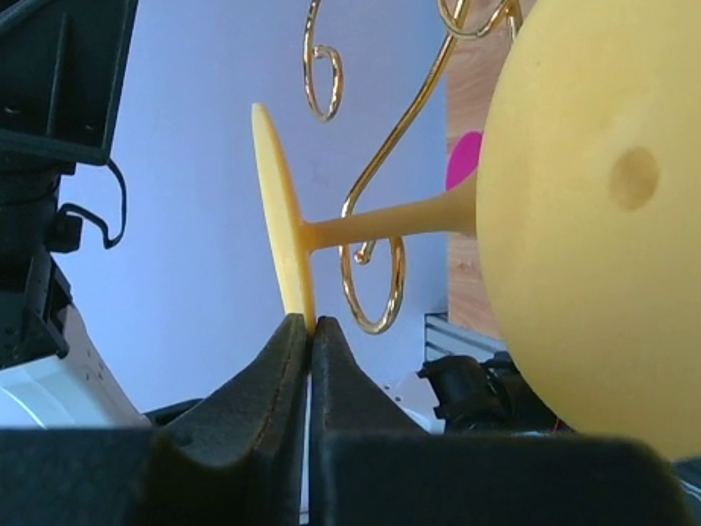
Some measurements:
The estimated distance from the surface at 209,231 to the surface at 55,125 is 58.8 cm.
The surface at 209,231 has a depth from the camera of 82.0 cm.
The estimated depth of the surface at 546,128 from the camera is 9.6 cm.
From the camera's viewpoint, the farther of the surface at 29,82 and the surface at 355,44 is the surface at 355,44.
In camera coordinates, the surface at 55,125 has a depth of 23.6 cm.
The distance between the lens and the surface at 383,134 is 89.5 cm.
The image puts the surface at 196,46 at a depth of 79.9 cm.
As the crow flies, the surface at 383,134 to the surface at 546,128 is 81.7 cm.
